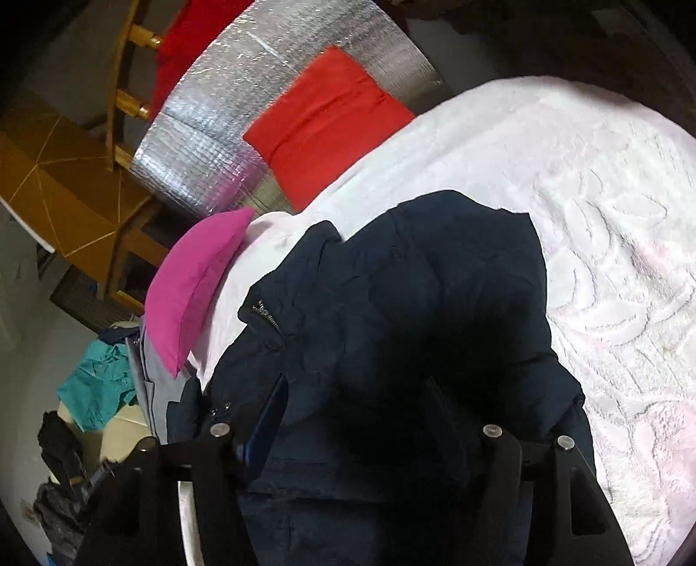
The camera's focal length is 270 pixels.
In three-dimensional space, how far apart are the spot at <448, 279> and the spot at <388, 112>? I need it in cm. approximately 56.8 cm
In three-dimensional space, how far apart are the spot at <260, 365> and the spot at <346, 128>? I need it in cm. approximately 56.4 cm
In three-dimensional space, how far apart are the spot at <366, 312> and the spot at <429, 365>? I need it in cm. approximately 8.8 cm
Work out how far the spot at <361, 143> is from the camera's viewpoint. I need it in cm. approximately 54.2 cm
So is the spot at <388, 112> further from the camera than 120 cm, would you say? no
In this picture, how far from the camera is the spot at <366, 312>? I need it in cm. approximately 23.2 cm
